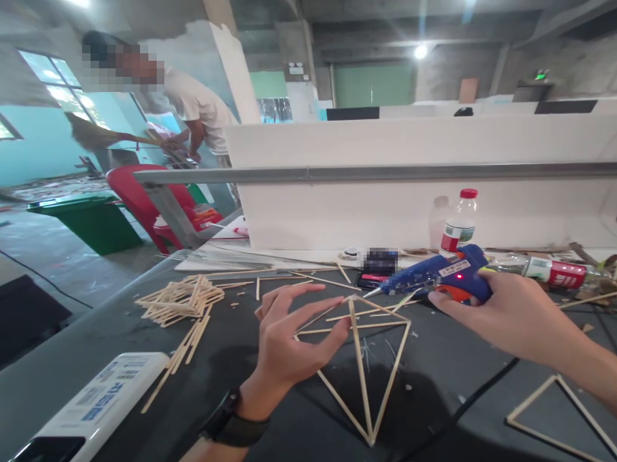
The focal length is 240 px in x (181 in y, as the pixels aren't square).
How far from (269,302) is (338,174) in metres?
0.406

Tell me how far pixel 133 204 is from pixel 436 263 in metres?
1.957

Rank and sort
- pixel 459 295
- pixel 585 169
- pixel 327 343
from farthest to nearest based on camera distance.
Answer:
pixel 585 169 > pixel 327 343 > pixel 459 295

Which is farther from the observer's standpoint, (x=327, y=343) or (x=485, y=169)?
(x=485, y=169)

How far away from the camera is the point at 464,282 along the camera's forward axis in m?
0.201

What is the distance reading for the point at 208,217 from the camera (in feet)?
6.046

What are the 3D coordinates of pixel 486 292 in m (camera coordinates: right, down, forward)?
(0.168, 0.078, 0.196)

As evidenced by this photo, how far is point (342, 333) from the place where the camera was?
25.2cm

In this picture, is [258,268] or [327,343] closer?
[327,343]

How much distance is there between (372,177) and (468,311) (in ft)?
1.520

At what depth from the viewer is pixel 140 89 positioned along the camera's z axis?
7858mm

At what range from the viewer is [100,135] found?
1.801 m

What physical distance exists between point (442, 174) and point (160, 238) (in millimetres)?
1997

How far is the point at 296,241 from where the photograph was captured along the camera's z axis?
67.0 cm

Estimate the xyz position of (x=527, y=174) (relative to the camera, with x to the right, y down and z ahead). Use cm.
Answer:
(52.1, -18.2, 48.5)

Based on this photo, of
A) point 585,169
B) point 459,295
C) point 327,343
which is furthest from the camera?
point 585,169

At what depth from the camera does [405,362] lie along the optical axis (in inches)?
12.43

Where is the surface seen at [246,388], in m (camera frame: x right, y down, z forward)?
(-0.063, 0.219, 0.259)

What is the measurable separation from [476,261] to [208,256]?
64.9cm

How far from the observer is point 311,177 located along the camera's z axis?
0.559 meters

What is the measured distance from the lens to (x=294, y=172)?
0.562 meters

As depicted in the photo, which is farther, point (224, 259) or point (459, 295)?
point (224, 259)

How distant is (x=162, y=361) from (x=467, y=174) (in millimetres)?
743
